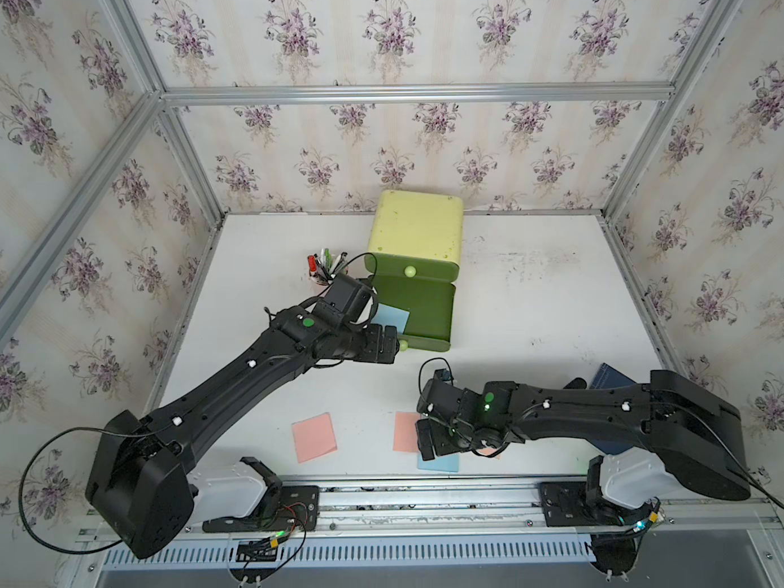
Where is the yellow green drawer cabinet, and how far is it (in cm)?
(414, 236), 89.0 cm
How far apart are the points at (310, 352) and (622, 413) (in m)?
0.385
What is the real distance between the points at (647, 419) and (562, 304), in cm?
60.2
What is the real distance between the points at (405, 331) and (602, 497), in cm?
45.4
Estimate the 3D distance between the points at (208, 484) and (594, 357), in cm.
80.7
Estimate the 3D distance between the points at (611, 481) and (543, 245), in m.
0.659
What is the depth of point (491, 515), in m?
0.746
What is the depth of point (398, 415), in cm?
86.1
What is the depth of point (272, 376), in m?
0.510
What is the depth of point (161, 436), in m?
0.414
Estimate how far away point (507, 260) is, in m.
1.126
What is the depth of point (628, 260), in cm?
118.6
